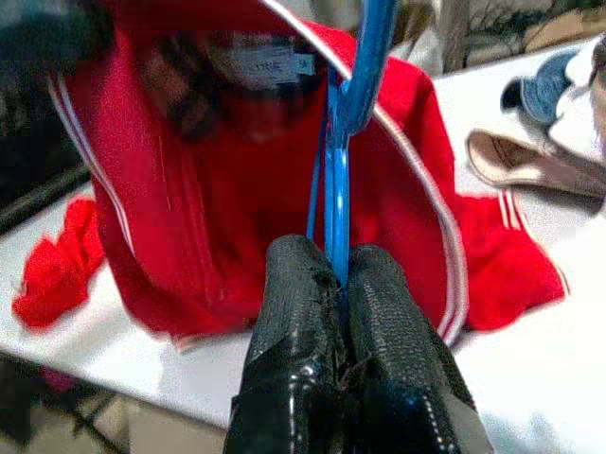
The camera sees the rod at (340, 202) at a depth of 0.090 m.
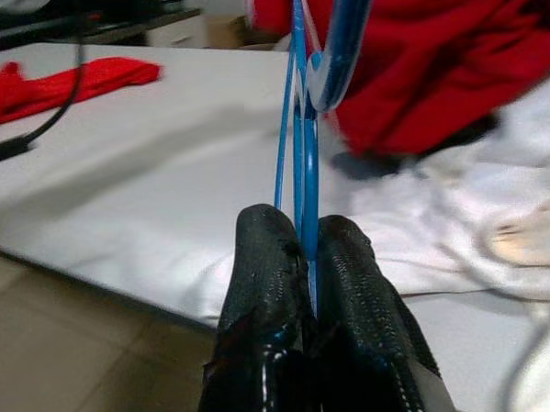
The camera sees the point at (42, 264) at a depth of 0.272 m.
